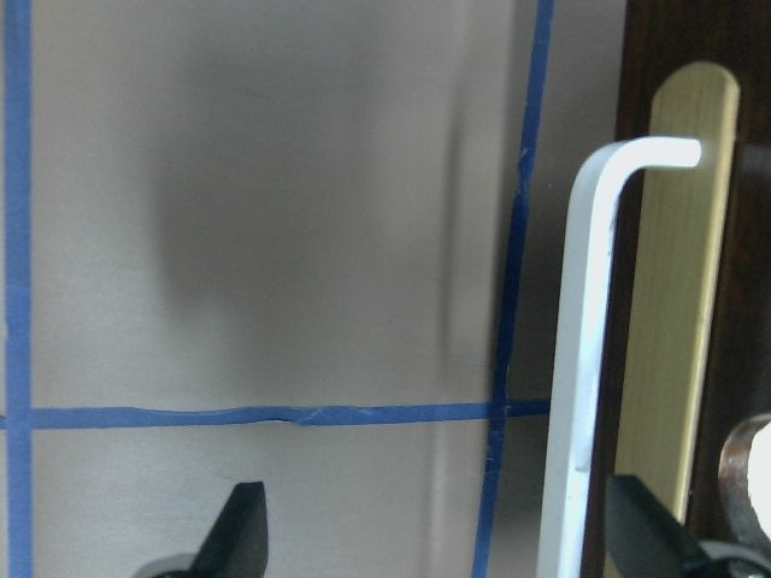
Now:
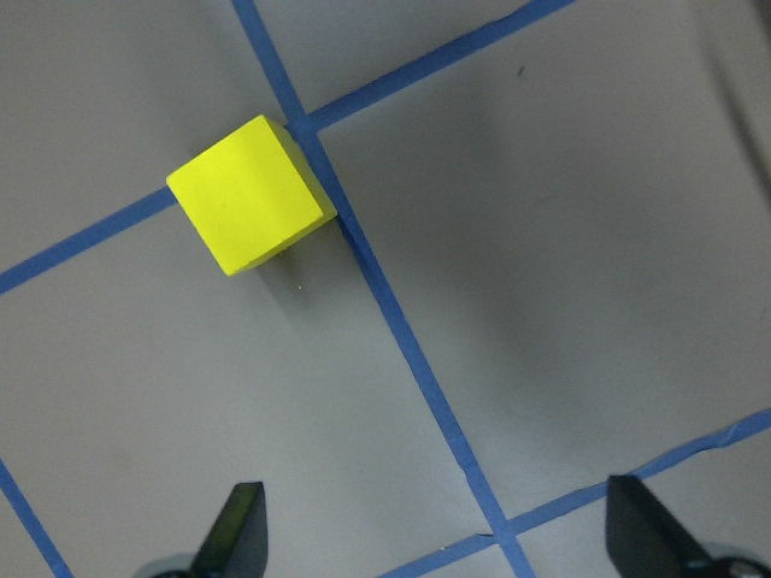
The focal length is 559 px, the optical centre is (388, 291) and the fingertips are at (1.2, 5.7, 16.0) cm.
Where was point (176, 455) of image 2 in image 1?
out of view
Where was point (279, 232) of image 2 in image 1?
out of view
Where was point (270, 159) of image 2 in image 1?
out of view
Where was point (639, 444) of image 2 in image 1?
[222, 388]
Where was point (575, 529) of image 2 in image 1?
[105, 448]
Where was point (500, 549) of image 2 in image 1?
[5, 438]
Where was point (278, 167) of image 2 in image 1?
out of view
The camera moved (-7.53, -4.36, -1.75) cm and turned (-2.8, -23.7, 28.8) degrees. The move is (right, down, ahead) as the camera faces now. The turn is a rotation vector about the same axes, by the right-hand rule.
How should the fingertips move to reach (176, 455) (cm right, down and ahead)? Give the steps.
In image 1: out of view, so can't triangulate
Depth: about 31.0 cm
Right of the camera = (x - centre x) * depth / focal length = (176 - 388) * 31.0 / 559 = -11.8 cm
Down from the camera = (y - centre y) * depth / focal length = (455 - 291) * 31.0 / 559 = 9.1 cm
From the fingertips = (right, down, depth) - fingertips = (-11.8, 9.1, 31.0) - (1.2, 5.7, 16.0) = (-13.0, 3.4, 15.0) cm
Is that point where the fingertips would close? no
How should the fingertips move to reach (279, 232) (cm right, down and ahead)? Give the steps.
In image 1: out of view, so can't triangulate
Depth: about 24.1 cm
Right of the camera = (x - centre x) * depth / focal length = (279 - 388) * 24.1 / 559 = -4.7 cm
Down from the camera = (y - centre y) * depth / focal length = (232 - 291) * 24.1 / 559 = -2.5 cm
From the fingertips = (right, down, depth) - fingertips = (-4.7, -2.5, 24.1) - (1.2, 5.7, 16.0) = (-5.9, -8.2, 8.1) cm
Is that point where the fingertips would close? no
